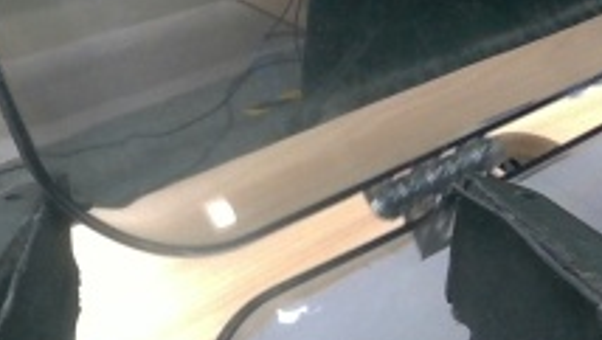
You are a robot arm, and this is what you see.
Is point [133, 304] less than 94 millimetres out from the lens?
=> No.
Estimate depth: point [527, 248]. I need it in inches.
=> Approximately 3.3 inches.
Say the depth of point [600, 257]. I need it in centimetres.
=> Approximately 8.1 centimetres.
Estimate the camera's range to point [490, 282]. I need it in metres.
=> Approximately 0.092 metres.
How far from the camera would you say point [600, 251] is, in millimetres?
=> Approximately 82 millimetres.
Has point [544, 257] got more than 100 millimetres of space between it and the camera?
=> No.
